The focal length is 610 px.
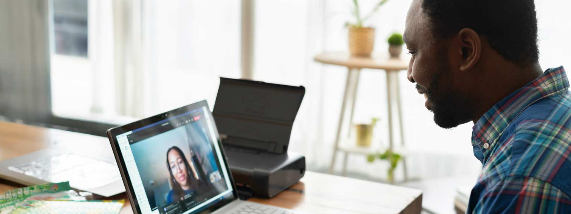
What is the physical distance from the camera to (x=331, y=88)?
3497mm

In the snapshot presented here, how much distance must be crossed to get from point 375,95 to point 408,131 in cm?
27

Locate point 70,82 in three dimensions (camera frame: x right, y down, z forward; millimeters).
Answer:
(-1471, -166, 4226)

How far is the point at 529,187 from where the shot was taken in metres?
0.75

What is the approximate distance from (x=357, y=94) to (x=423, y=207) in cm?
141

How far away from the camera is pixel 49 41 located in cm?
410

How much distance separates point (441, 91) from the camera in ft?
3.26

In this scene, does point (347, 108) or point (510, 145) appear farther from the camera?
point (347, 108)

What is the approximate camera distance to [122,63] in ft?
13.1

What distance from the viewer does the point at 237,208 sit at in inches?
49.2

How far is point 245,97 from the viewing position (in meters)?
1.45

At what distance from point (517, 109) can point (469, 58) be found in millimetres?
104

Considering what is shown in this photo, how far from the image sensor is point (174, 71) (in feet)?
12.9

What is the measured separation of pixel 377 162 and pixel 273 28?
97 centimetres

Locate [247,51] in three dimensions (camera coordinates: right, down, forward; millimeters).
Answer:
(-224, -327, 3651)

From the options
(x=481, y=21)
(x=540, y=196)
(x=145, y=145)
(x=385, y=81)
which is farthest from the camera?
(x=385, y=81)

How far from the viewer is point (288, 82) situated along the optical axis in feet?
11.8

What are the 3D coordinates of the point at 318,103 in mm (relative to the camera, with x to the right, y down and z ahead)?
(189, -21, 3495)

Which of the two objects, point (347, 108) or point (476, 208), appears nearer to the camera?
point (476, 208)

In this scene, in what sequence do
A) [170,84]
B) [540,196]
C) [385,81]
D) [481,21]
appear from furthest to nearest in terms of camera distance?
1. [170,84]
2. [385,81]
3. [481,21]
4. [540,196]

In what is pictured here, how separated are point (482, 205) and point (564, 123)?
0.56 feet

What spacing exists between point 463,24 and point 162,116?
1.92 ft

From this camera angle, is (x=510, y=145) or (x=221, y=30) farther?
(x=221, y=30)
